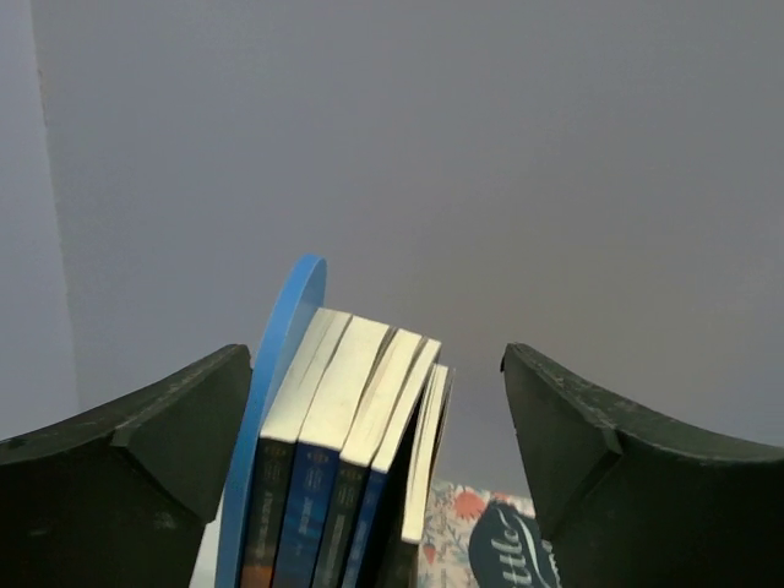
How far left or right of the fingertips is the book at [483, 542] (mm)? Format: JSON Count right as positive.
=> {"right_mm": 75}
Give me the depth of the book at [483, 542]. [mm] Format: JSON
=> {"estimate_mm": 377}
